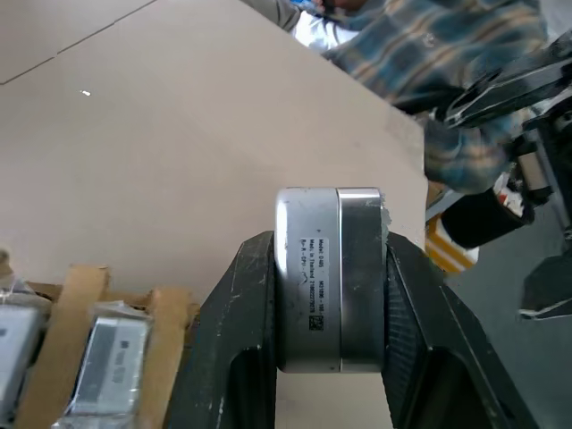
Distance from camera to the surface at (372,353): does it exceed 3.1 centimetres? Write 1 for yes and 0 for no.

1

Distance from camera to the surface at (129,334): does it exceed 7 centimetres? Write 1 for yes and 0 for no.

1

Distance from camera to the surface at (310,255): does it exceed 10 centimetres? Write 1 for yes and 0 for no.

0

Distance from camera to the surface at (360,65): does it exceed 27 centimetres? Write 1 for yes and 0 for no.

1

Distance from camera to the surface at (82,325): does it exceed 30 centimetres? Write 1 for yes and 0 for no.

0

